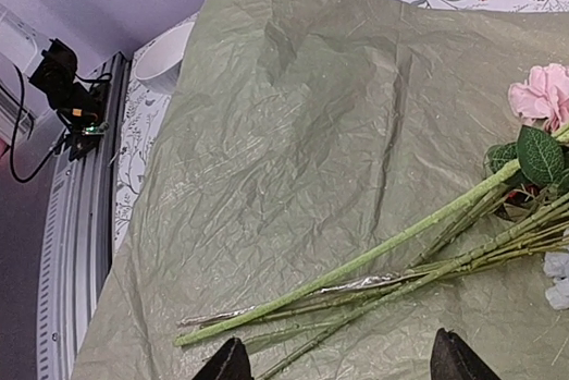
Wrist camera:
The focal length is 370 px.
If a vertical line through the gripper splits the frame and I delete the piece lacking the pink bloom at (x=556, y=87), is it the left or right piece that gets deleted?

Left.

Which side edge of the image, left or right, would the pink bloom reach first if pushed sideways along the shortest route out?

Right.

